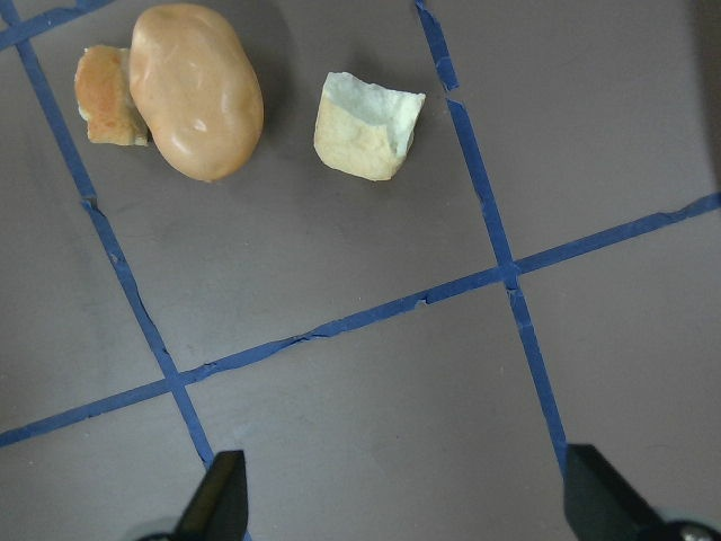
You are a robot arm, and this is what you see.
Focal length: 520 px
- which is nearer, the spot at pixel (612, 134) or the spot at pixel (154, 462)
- The spot at pixel (612, 134) is closer.
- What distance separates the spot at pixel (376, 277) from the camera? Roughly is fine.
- Its depth is about 34 centimeters.
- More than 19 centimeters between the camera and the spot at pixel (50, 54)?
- yes
